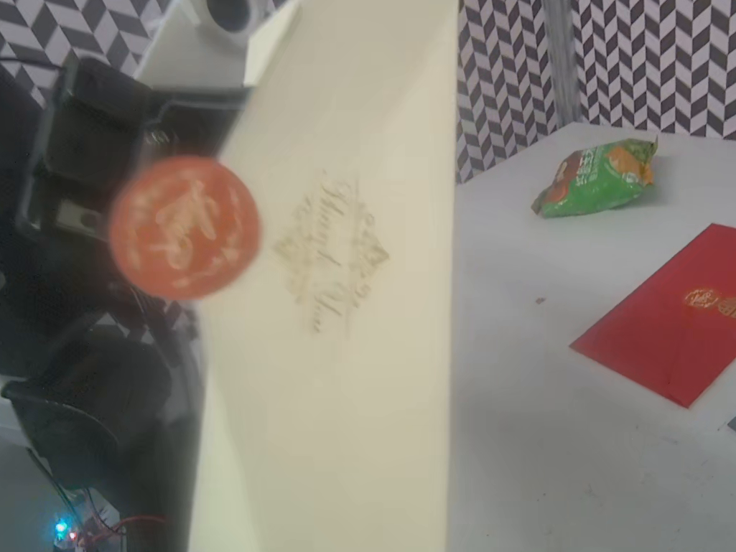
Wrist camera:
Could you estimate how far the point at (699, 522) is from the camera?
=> Close to 24.8 cm.
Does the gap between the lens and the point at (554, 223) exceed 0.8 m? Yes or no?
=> no
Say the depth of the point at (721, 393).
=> That's 30.7 cm.
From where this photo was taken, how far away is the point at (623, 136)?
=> About 71.7 cm from the camera.
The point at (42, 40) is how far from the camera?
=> I'd say 53.2 cm.
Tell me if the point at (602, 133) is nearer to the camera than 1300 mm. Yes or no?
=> yes
